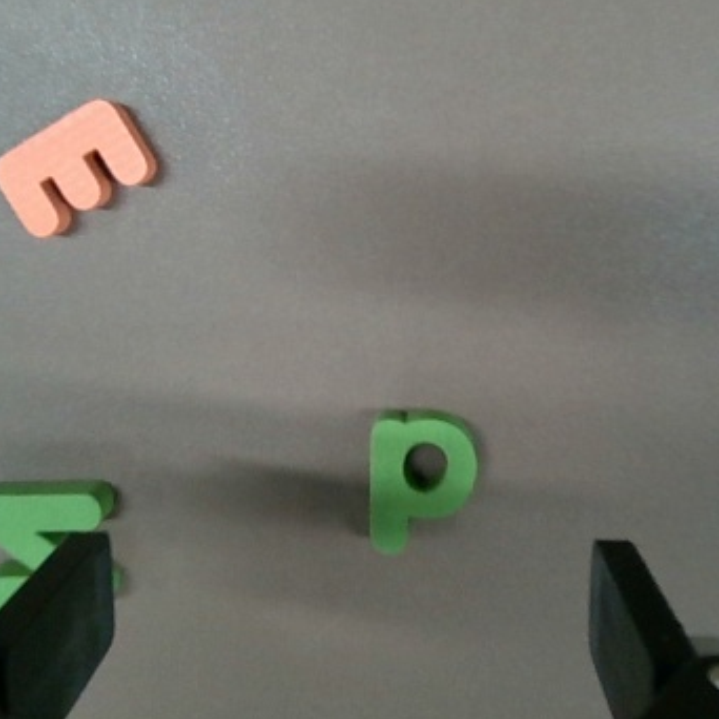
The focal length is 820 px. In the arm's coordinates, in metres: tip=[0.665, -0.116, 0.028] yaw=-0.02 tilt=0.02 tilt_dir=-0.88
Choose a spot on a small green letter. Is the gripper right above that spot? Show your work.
Small green letter: pixel (400, 497)
Spot straight below the gripper: (360, 510)
Offset right in the image ≈ 0.010 m
Offset up in the image ≈ 0.006 m
Image right, in the arm's axes = (cos(yaw), sin(yaw)) = (cos(-0.02), sin(-0.02)) = (1.000, -0.020)
Image up, in the arm's axes = (-sin(yaw), cos(yaw)) = (0.020, 1.000)
Move = offset right × image right + offset up × image up = 0.010 × (1.000, -0.020) + 0.006 × (0.020, 1.000) = (0.010, 0.006) m
New position = tip + move = (0.665, -0.116) + (0.010, 0.006) = (0.675, -0.110) m
Distance to move = √(0.010² + 0.006²) = 0.012 m
Lined up (within 0.02 m)? 0.012 < 0.02, so yes
